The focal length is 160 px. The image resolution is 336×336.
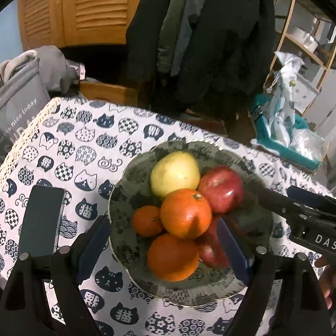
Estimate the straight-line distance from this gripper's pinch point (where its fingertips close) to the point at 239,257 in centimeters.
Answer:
7.5

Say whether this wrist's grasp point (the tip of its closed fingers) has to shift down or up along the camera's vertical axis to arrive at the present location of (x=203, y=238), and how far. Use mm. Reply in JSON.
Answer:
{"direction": "down", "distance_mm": 48}

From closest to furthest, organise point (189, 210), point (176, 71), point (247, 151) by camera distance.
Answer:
point (189, 210) → point (247, 151) → point (176, 71)

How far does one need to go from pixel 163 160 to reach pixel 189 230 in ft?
0.340

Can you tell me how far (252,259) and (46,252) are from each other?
10.07 inches

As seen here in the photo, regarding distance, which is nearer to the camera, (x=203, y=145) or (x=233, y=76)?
(x=203, y=145)

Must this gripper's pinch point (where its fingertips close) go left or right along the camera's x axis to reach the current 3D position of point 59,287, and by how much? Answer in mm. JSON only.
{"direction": "left", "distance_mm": 42}

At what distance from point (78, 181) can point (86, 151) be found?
0.206 feet

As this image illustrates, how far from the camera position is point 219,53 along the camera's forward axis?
333mm

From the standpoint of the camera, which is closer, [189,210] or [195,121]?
[189,210]

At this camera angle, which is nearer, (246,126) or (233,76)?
(233,76)

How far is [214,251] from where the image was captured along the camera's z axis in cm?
17.1

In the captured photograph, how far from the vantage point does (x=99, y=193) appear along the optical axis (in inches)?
9.54

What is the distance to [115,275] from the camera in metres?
0.176

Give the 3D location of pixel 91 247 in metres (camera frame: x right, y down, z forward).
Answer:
(-0.044, 0.046, 0.076)

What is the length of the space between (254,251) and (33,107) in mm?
506

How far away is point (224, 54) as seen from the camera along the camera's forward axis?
344 millimetres

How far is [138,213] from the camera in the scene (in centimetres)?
20.5

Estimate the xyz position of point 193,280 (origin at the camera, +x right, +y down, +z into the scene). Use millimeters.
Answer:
(40, 167, 191)

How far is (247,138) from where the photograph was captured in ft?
1.643

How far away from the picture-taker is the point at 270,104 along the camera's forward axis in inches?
17.66

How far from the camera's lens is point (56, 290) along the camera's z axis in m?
0.040

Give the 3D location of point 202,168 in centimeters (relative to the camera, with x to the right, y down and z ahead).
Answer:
(6.4, 0.1, 28.8)

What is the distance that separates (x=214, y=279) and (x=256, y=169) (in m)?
0.229

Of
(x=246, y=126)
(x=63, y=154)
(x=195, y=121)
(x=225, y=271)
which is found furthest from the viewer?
(x=195, y=121)

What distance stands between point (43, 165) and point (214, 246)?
0.319 metres

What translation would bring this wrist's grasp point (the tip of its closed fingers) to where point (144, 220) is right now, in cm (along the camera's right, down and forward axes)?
(-2.5, 2.8, 6.9)
